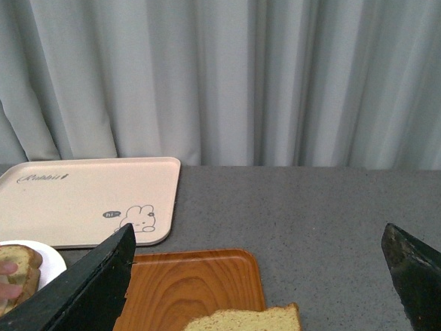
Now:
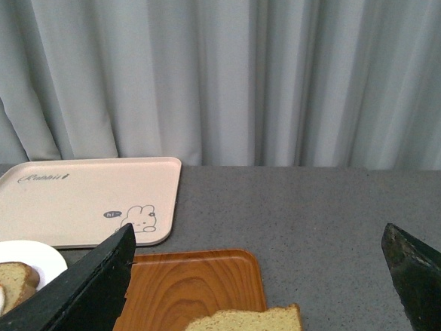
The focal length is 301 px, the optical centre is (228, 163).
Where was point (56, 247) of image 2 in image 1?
[56, 247]
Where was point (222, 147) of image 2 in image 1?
[221, 147]
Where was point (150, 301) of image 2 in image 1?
[149, 301]
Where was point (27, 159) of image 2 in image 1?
[26, 159]
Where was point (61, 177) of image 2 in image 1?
[60, 177]
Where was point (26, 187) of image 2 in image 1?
[25, 187]
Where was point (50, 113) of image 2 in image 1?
[49, 113]
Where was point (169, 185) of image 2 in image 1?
[168, 185]
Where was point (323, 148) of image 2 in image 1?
[322, 148]
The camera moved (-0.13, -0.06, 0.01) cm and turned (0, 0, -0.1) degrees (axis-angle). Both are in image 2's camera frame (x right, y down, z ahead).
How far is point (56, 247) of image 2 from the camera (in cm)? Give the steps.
In image 1: (56, 247)
Lens distortion: small
Corrected for the turn = (56, 247) rotated by (0, 0, 0.1) degrees = (56, 247)
Parallax in x = 56 - 56 = 0 px, too small to triangulate
Depth ≈ 47.5 cm
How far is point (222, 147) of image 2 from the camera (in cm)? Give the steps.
In image 1: (221, 147)
Lens distortion: small
Corrected for the turn = (221, 147) rotated by (0, 0, 0.1) degrees = (221, 147)
Parallax in x = 221 - 222 = -1 px, too small to triangulate
Depth ≈ 68.4 cm
